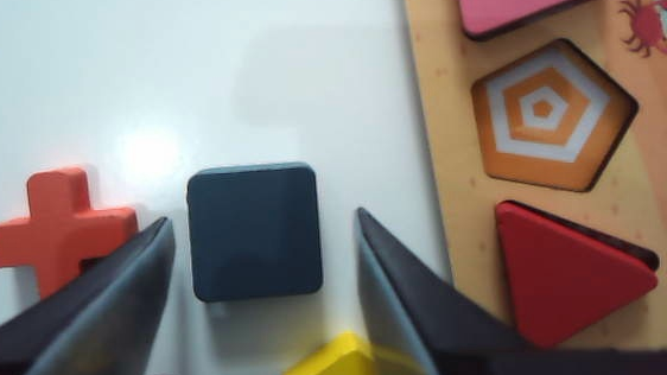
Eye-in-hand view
Side to side, the width of the cube near [254, 232] is about 3.2cm.
From the lens, the cube near [254, 232] is about 13.4cm away.
